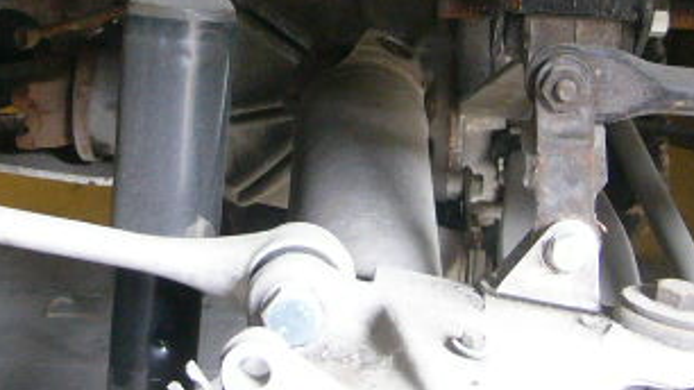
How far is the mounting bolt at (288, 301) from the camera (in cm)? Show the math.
Opposite edges: (291, 254), (291, 346)
True size ≈ 3.7 cm
Size in pixels = 346 - 254 = 92 px
Focal length ≈ 1470 px
Depth = focal length · true size / size in pixels = 1470 · 3.7 / 92 = 59.1 cm
